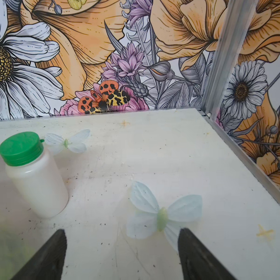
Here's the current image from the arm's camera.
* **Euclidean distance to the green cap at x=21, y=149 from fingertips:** 13.1cm
